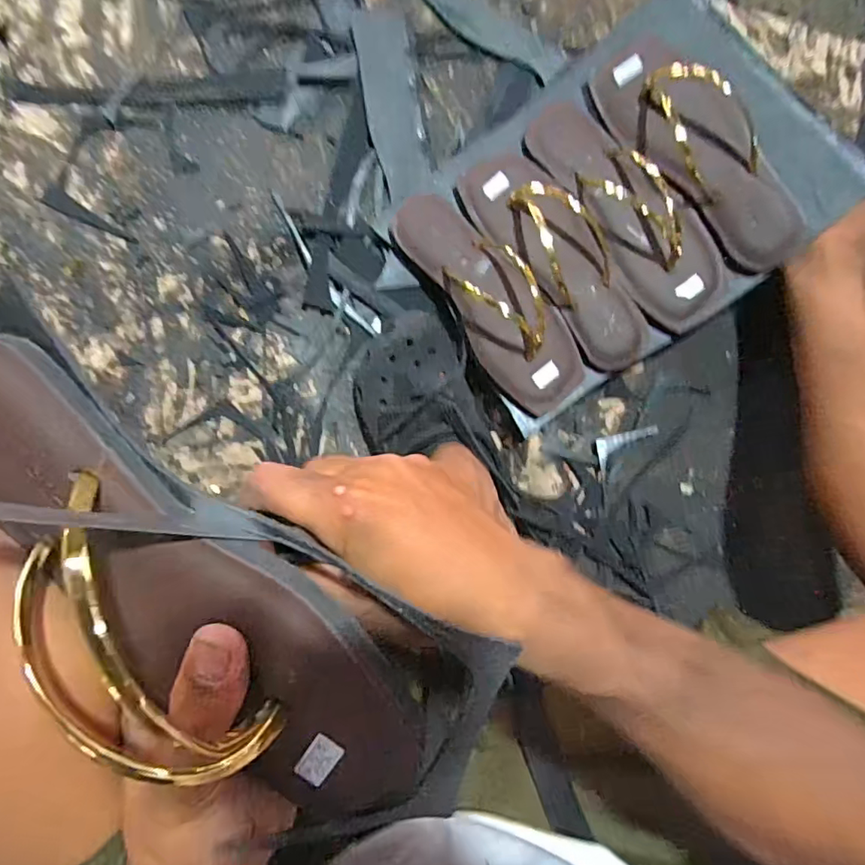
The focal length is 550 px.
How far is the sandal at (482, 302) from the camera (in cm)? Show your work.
Edge pixels: (417, 195), (560, 403)
Real size ≈ 23.1 cm
Size in pixels = √((560 − 417)² + (403 − 195)²) = 252 px
Distance from the camera = focal length × real size / size in pixels = 550 × 23.1 / 252 = 50.4 cm
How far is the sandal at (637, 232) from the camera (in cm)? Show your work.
Edge pixels: (554, 105), (705, 319)
Real size ≈ 24.3 cm
Size in pixels = √((705 − 554)² + (319 − 105)²) = 262 px
Distance from the camera = focal length × real size / size in pixels = 550 × 24.3 / 262 = 51.0 cm
